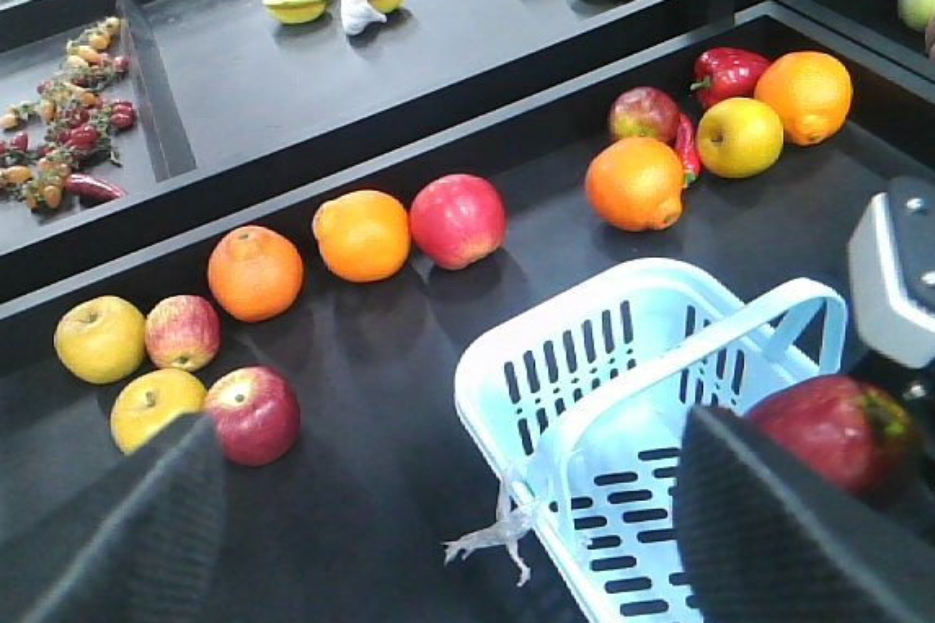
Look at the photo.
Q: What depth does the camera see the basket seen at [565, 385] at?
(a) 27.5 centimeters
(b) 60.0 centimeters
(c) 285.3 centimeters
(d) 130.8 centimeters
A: b
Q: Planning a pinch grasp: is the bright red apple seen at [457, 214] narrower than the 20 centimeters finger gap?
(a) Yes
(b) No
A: a
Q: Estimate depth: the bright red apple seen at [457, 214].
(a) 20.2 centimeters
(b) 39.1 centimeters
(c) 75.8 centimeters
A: c
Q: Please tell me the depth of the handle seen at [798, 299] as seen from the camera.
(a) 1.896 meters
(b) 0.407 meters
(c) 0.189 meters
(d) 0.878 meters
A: b
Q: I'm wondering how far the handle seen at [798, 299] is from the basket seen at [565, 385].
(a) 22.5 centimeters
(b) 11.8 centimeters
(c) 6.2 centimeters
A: a
